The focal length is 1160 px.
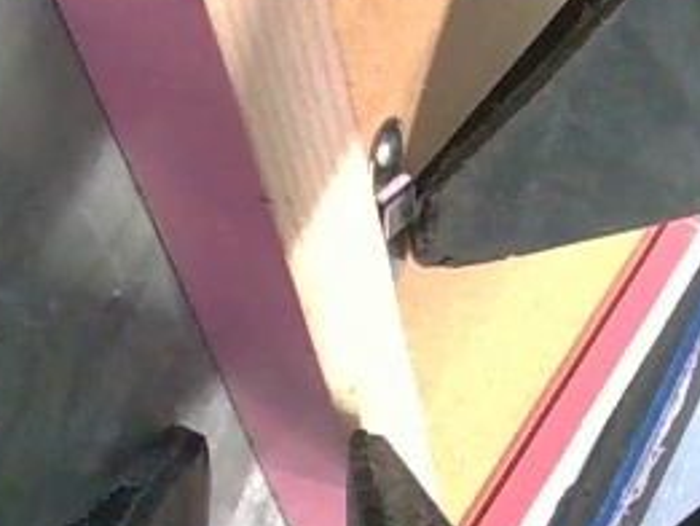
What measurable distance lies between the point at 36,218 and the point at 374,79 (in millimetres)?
47

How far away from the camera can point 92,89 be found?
115mm

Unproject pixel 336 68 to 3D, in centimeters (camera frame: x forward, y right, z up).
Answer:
(11.1, -0.1, 1.8)

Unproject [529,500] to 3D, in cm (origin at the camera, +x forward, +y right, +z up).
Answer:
(24.1, 3.7, -5.0)

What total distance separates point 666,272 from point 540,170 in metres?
0.134

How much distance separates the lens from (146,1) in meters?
0.097

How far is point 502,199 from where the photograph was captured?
0.518 ft

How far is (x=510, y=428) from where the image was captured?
237mm

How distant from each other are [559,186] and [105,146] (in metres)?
0.067

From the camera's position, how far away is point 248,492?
0.171 meters

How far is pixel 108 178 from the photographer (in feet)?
0.398

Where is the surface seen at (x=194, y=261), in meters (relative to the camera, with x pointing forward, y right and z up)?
(0.130, -0.018, 0.000)

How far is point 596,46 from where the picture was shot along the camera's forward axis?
0.485 ft

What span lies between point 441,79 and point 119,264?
54mm

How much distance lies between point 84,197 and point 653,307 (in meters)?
0.192

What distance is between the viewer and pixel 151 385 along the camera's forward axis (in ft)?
0.460

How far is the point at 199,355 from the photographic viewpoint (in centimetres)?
14.7

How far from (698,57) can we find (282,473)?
80 millimetres
